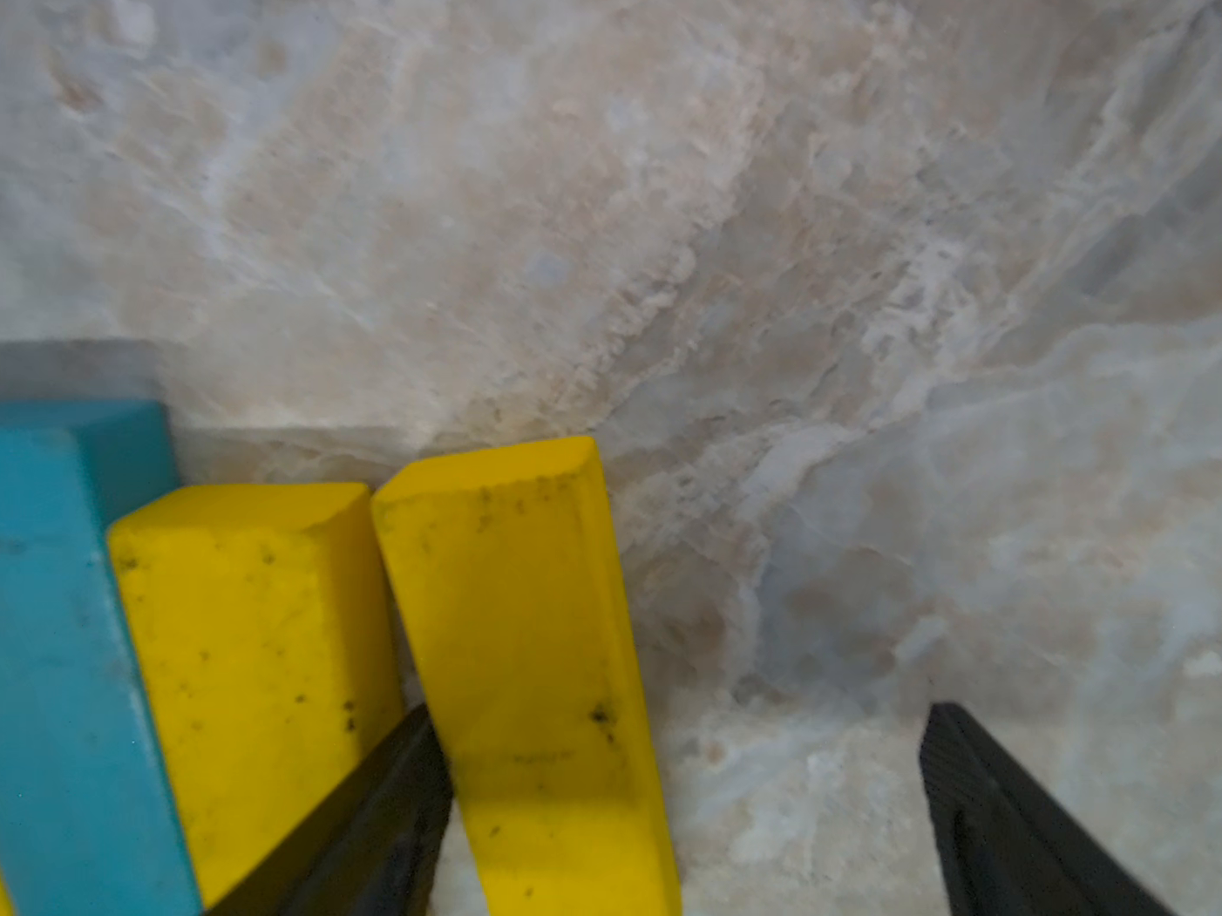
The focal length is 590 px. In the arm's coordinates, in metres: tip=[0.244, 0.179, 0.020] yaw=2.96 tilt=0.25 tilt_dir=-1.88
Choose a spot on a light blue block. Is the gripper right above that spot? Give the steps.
Light blue block: pixel (13, 478)
Going straight down, the gripper lands at: (698, 694)
Offset right in the image ~ -0.091 m
Offset up in the image ~ 0.044 m
Image right, in the arm's axes = (cos(yaw), sin(yaw)) = (cos(2.96), sin(2.96)) = (-0.984, 0.181)
Image up, in the arm's axes = (-sin(yaw), cos(yaw)) = (-0.181, -0.984)
Move = offset right * image right + offset up * image up = -0.091 * (-0.984, 0.181) + 0.044 * (-0.181, -0.984) = (0.082, -0.060) m
Goal = tip + move = (0.244, 0.179) + (0.082, -0.060) = (0.326, 0.119) m
Distance to move = sqrt(0.082**2 + (-0.060)**2) = 0.102 m
Lined up (within 0.02 m)? 0.102 >= 0.02, so no
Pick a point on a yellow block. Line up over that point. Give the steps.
Yellow block: pixel (246, 568)
Going straight down, the gripper lands at: (698, 694)
Offset right in the image ~ -0.063 m
Offset up in the image ~ 0.032 m
Image right, in the arm's axes = (cos(yaw), sin(yaw)) = (cos(2.96), sin(2.96)) = (-0.984, 0.181)
Image up, in the arm's axes = (-sin(yaw), cos(yaw)) = (-0.181, -0.984)
Move = offset right * image right + offset up * image up = -0.063 * (-0.984, 0.181) + 0.032 * (-0.181, -0.984) = (0.056, -0.043) m
Goal = tip + move = (0.244, 0.179) + (0.056, -0.043) = (0.300, 0.136) m
Distance to move = sqrt(0.056**2 + (-0.043)**2) = 0.071 m
Lined up before moving (within 0.02 m)? 0.071 >= 0.02, so no
